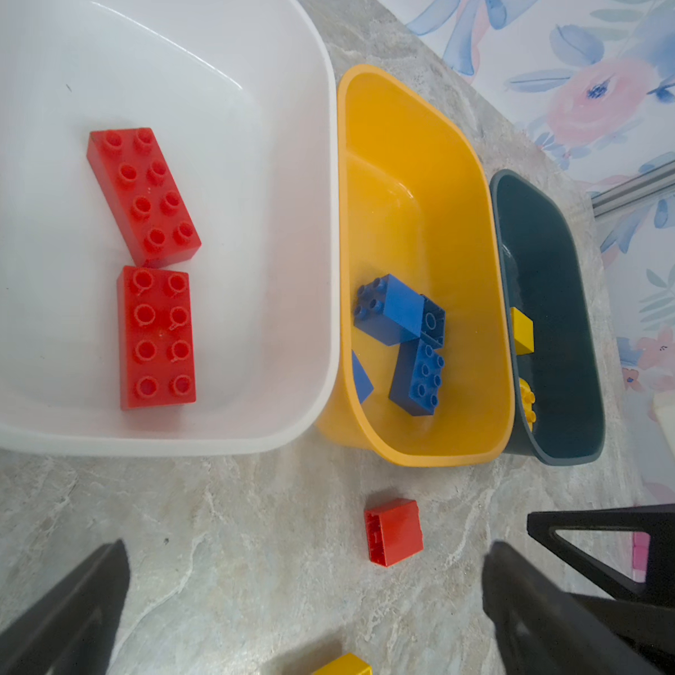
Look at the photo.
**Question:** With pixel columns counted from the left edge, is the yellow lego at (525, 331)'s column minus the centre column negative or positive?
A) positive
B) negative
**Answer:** A

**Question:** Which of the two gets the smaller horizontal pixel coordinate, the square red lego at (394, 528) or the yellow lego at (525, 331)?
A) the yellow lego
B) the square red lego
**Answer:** B

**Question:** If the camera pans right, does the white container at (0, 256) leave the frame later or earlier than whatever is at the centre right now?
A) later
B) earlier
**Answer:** B

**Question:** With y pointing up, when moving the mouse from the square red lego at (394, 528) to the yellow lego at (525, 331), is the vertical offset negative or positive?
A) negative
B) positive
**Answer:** B

